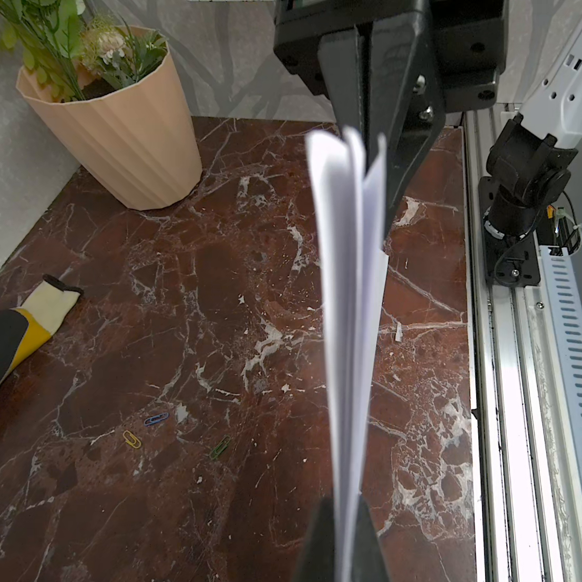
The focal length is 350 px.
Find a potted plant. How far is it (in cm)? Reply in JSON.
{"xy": [98, 82], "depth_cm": 51.8}
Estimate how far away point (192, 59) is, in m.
0.714
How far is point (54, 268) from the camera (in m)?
0.542
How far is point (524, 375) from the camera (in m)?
0.423
